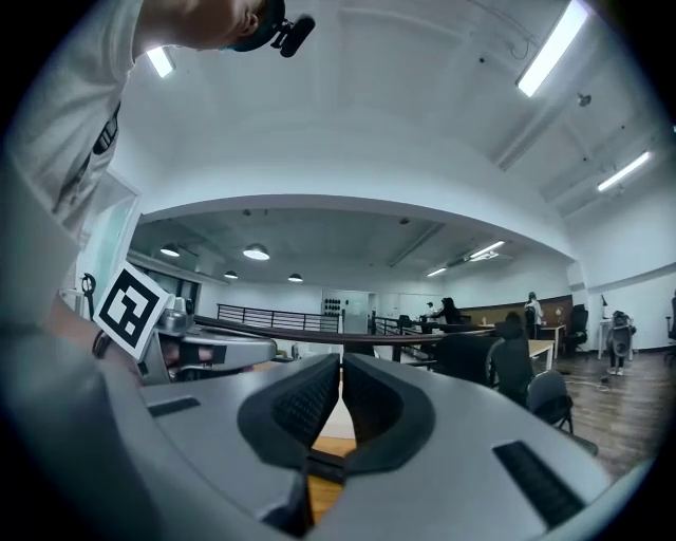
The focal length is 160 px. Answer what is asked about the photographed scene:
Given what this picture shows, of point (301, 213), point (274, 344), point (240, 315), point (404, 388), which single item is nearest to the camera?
point (404, 388)

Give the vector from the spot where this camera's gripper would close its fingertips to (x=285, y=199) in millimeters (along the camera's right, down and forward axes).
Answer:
(-497, -740, 1220)

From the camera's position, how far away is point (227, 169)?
1364mm

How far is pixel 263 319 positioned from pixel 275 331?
558.9 cm

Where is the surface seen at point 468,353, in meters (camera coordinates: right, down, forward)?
(0.454, 0.281, 0.443)

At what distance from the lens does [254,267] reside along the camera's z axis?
5.919m

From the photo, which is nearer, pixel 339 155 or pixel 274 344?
pixel 274 344

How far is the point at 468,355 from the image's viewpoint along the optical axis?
439 mm

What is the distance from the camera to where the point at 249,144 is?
4.764ft

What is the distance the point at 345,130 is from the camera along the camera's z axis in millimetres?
1496

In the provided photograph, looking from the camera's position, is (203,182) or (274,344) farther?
(203,182)

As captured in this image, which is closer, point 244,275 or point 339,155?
point 339,155

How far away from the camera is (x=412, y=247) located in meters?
4.617

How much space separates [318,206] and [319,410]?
60.62 inches

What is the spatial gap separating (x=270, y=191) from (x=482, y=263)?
550.4cm

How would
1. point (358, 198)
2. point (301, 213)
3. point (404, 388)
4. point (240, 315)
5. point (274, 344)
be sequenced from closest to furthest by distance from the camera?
point (404, 388) → point (274, 344) → point (358, 198) → point (301, 213) → point (240, 315)

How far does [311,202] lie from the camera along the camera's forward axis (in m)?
1.366

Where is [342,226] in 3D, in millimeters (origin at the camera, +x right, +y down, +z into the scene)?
(44, -1256, 4062)

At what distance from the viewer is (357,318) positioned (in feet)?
20.594

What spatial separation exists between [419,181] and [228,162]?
2128mm

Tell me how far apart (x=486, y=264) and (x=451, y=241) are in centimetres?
132.9

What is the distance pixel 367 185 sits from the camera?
4.322ft

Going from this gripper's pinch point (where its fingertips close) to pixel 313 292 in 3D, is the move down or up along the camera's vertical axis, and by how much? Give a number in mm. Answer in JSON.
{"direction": "down", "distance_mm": 623}

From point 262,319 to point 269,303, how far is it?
0.760 metres

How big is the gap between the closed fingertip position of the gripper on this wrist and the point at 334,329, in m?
6.263

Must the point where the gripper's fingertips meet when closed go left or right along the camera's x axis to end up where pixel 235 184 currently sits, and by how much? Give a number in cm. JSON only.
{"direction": "left", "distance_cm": 106.5}

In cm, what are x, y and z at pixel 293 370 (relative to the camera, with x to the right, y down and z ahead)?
(-2.7, 5.3, 7.9)
